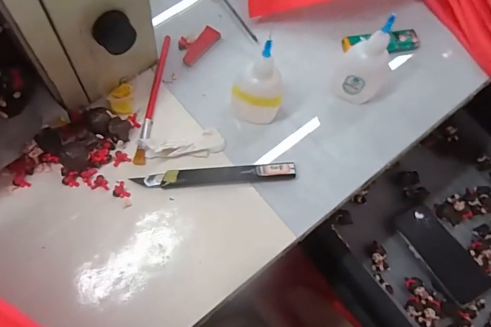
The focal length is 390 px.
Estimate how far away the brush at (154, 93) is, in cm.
38.1
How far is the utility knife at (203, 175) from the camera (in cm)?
35.1
